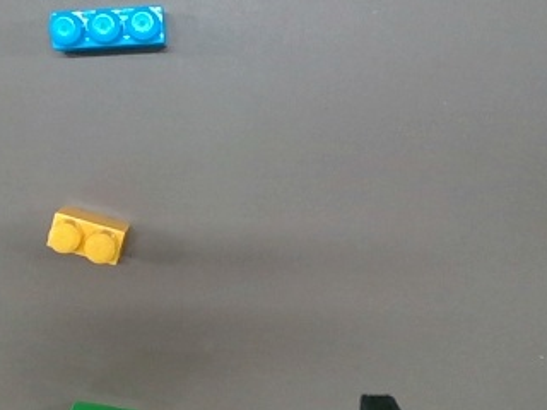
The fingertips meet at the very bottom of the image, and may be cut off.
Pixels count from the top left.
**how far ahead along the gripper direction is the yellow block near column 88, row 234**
Roughly 39.9 centimetres.

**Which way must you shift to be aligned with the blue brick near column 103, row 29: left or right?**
The blue brick near column 103, row 29? left.

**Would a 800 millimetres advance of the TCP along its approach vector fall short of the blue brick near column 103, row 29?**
no

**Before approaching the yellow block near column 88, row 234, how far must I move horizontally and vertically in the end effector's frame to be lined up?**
Shift 9.3 centimetres left and 3.9 centimetres down.

